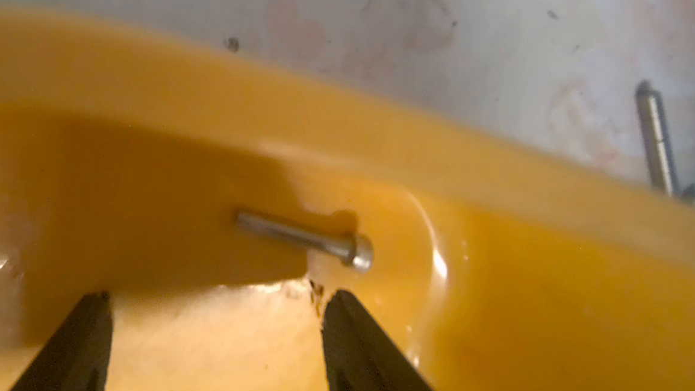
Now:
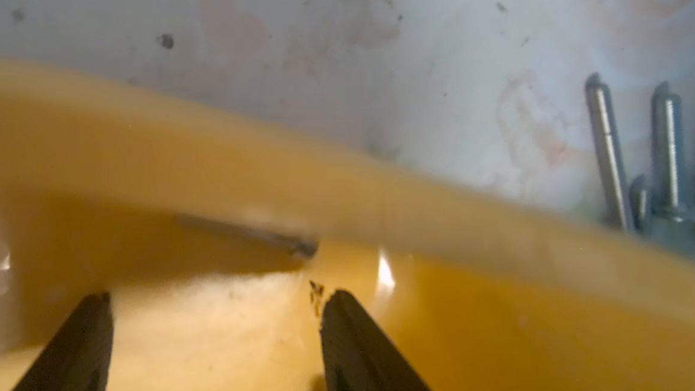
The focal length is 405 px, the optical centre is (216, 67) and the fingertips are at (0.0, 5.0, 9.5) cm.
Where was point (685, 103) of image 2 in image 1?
out of view
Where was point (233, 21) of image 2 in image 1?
[295, 26]
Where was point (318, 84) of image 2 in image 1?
[375, 87]
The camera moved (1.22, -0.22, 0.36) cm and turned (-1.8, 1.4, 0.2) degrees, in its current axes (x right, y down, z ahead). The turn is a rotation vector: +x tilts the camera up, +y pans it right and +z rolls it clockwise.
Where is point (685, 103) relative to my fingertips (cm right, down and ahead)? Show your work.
In image 1: out of view, so can't triangulate
Estimated depth ≈ 12.7 cm
Right of the camera = (x − centre x) × depth ÷ focal length = (685 − 216) × 12.7 ÷ 405 = 14.7 cm
Down from the camera = (y − centre y) × depth ÷ focal length = (103 − 67) × 12.7 ÷ 405 = 1.1 cm
From the fingertips = (right, down, depth) − fingertips = (14.7, 1.1, 12.7) − (0.0, 5.0, 9.5) = (14.7, -3.9, 3.2) cm
Is that point where the fingertips would close? no
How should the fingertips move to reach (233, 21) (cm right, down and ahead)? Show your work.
In image 1: (295, 26)
Lens distortion: small
Without the rotation = (295, 26) rotated by (1.8, -1.4, -0.2) degrees = (285, 13)
Disparity in x = 285 − 233 = 52 px
Pixels from centre = 285 − 216 = 69 px
Depth = (focal length × move right − pixels from centre × move ahead) ÷ disparity = (405 × 1.22 − 69 × 0.36) ÷ 52 = (494.1 − 24.84) ÷ 52 = 469.26 ÷ 52 = 9.0 cm
Right of the camera = (x − centre x) × depth ÷ focal length = (233 − 216) × 9.0 ÷ 405 = 0.4 cm
Down from the camera = (y − centre y) × depth ÷ focal length = (21 − 67) × 9.0 ÷ 405 = -1.0 cm
From the fingertips = (right, down, depth) − fingertips = (0.4, -1.0, 9.0) − (0.0, 5.0, 9.5) = (0.4, -6.0, -0.5) cm
Is that point where the fingertips would close? no
